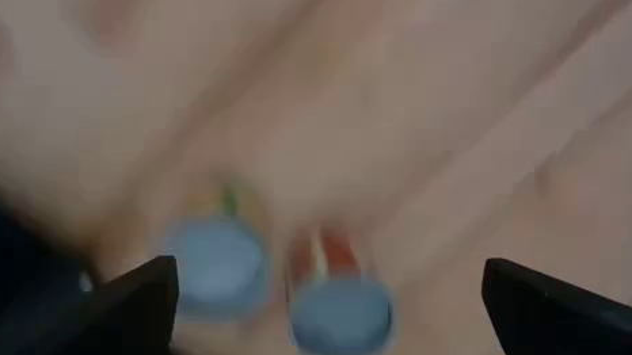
1. Determine whether the tin can @ (339, 300) is within 9 centimetres of the end-effector fingertips. Write 1 for yes and 0 for no.
0
